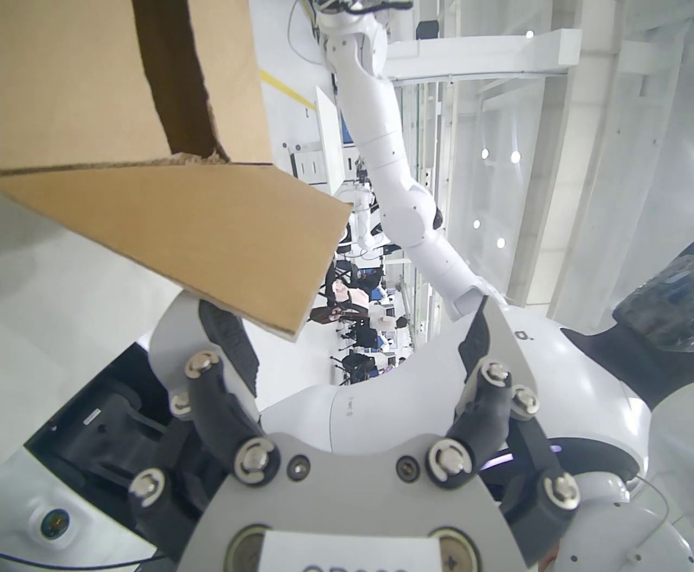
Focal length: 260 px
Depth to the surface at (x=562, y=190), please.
523.1 cm
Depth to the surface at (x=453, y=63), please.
476.1 cm
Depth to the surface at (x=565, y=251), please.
582.3 cm
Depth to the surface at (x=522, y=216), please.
601.0 cm
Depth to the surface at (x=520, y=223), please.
596.9 cm
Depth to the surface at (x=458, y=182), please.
661.5 cm
